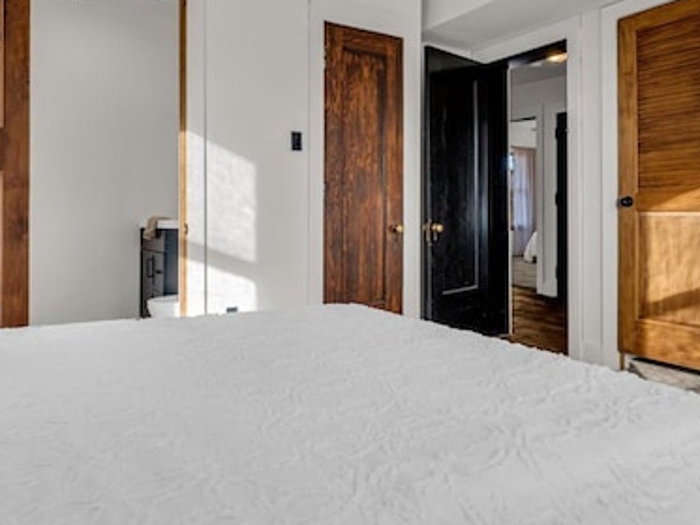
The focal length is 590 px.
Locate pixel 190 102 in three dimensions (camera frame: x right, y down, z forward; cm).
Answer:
(-88, -88, 314)

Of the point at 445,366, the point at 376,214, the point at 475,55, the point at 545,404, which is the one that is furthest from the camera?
the point at 475,55

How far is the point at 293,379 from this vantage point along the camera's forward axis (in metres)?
1.24

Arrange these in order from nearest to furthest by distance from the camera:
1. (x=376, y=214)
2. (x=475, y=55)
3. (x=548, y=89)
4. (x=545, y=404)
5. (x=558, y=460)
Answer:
(x=558, y=460)
(x=545, y=404)
(x=376, y=214)
(x=475, y=55)
(x=548, y=89)

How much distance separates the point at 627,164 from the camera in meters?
3.58

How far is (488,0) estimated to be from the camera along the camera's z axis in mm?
3616

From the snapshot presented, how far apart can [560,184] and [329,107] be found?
3.77 meters

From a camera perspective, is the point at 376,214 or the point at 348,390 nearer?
the point at 348,390

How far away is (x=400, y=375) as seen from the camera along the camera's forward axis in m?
1.26

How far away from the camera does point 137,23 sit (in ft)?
15.0

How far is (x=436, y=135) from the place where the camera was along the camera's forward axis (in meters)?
4.18

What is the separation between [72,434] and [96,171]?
13.3 ft

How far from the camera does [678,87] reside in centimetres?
328

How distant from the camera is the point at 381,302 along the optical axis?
3994 millimetres

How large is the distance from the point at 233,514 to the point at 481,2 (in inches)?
145

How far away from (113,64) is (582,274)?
151 inches

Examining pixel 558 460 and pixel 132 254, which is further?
pixel 132 254

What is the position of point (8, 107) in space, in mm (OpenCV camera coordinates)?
(-1527, -693, 2549)

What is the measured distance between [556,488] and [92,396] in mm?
802

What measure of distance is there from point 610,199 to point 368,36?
187 centimetres

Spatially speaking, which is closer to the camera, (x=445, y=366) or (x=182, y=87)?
(x=445, y=366)

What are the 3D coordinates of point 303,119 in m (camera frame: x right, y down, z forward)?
(-0.29, -0.88, 3.55)

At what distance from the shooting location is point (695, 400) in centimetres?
112
